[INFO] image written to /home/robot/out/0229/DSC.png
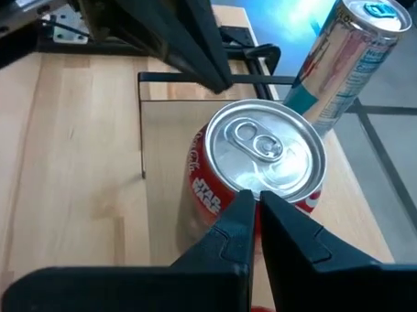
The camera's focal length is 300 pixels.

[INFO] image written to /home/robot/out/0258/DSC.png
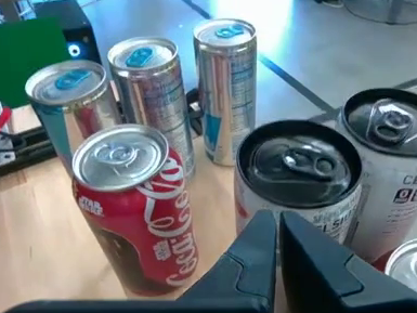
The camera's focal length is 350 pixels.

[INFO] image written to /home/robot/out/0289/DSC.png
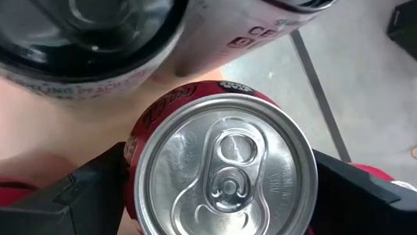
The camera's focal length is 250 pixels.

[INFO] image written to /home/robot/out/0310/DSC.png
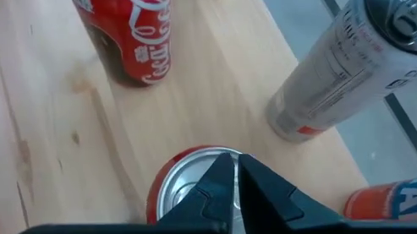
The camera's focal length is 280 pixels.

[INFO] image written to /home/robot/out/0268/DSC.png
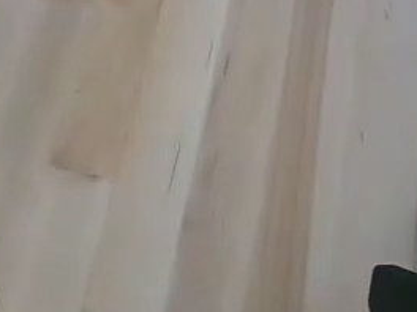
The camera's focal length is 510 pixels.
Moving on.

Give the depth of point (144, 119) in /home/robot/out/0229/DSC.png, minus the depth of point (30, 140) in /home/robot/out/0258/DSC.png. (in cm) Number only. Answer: -36.1
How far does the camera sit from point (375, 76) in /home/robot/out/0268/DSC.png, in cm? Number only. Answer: 35.3
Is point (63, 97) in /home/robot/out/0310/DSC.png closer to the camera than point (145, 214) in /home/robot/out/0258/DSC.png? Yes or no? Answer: no
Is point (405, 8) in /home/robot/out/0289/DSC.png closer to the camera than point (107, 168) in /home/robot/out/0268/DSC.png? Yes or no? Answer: no
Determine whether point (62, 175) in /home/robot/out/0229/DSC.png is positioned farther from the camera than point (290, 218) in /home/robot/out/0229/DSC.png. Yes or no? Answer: yes
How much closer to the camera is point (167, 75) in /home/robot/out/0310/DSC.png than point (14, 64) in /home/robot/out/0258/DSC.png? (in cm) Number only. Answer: 118.5
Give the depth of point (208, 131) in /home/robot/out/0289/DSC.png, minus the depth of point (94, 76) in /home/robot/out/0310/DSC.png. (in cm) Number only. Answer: -35.5
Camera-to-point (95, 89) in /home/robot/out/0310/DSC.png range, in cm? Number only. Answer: 42.1
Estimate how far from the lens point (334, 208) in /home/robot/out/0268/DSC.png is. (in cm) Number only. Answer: 31.7
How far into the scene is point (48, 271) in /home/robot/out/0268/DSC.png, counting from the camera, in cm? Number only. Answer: 28.7
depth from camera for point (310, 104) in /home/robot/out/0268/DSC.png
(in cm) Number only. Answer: 34.1
